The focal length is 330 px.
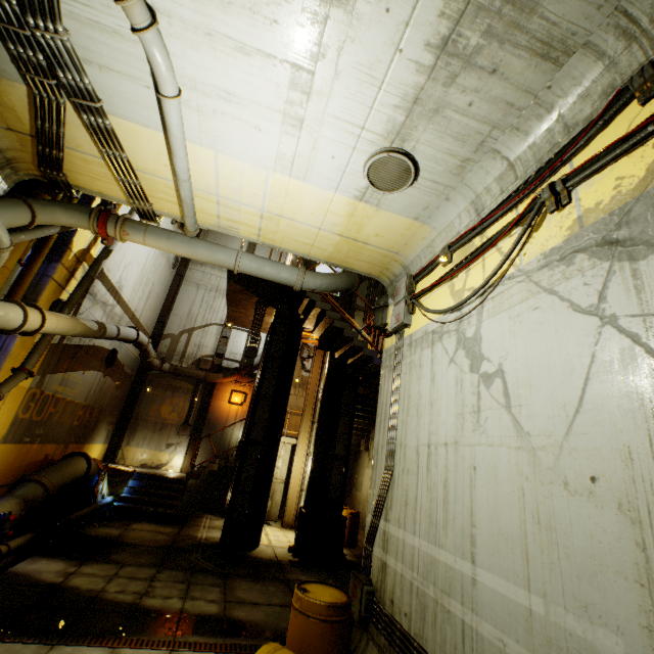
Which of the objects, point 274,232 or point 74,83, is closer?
point 74,83

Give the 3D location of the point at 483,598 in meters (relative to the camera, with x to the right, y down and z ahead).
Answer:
(1.60, 2.76, 3.33)

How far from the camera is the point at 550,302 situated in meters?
3.45

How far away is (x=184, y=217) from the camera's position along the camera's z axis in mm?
6629

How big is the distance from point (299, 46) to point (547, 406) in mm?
4741

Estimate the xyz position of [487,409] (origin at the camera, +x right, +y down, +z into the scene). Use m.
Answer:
(1.93, 0.99, 3.93)

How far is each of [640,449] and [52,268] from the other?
447 inches

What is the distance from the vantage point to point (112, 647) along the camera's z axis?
4543mm

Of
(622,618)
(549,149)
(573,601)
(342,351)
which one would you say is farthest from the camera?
(342,351)

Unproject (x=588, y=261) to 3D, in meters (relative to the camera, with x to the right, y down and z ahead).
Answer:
(2.52, -0.64, 3.15)

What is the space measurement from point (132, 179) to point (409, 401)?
256 inches

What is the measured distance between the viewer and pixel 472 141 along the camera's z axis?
4.49 metres

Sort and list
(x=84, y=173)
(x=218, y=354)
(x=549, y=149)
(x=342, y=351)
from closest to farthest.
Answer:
(x=549, y=149), (x=84, y=173), (x=342, y=351), (x=218, y=354)

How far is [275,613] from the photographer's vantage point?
630 centimetres

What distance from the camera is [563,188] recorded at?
3561mm

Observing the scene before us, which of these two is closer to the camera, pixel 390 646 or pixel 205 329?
pixel 390 646

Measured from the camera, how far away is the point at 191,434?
53.7 ft

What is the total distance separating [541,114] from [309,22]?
2928 millimetres

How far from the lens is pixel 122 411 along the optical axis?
52.0 ft

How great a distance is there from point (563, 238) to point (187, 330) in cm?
1796

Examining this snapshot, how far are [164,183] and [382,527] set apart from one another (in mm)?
7387

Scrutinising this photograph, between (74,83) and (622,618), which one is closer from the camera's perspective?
(622,618)

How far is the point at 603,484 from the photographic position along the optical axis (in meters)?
2.55
